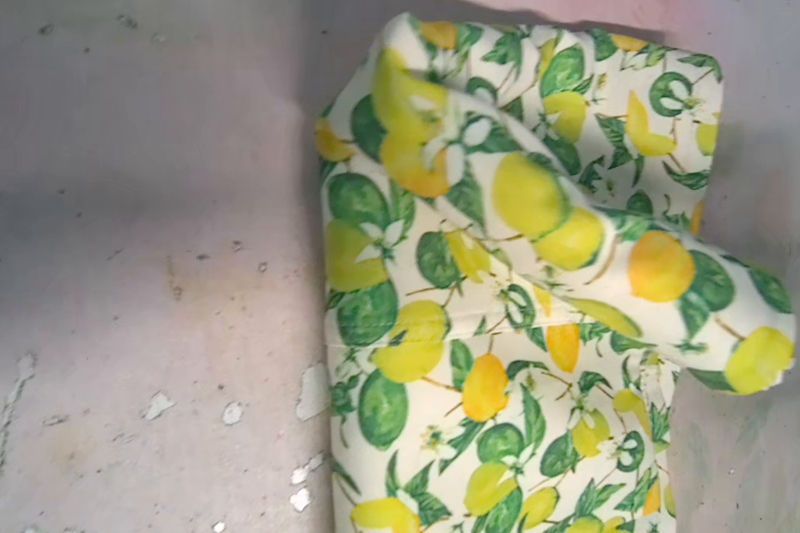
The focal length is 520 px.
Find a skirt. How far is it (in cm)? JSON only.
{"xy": [495, 335], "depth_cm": 20.0}
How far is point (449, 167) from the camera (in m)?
0.147
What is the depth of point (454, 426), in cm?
19.0
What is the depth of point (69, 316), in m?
0.153
